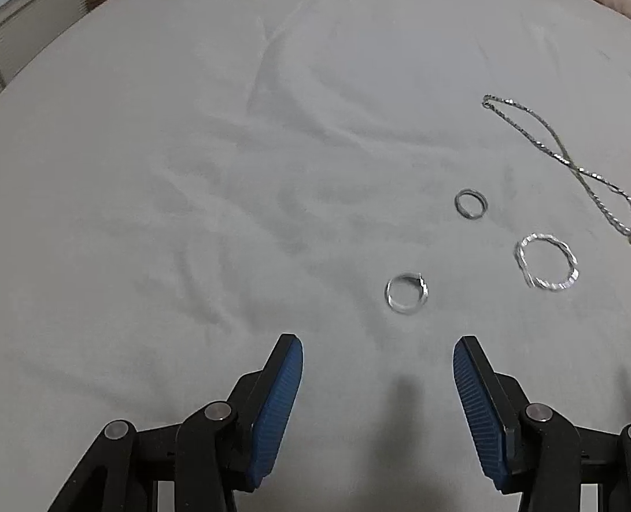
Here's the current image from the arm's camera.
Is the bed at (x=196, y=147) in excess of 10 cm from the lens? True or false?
true
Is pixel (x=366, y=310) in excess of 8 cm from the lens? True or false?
true
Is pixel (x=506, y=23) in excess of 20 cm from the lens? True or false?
true
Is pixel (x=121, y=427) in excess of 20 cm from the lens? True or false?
false
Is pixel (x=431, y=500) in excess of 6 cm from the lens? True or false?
true
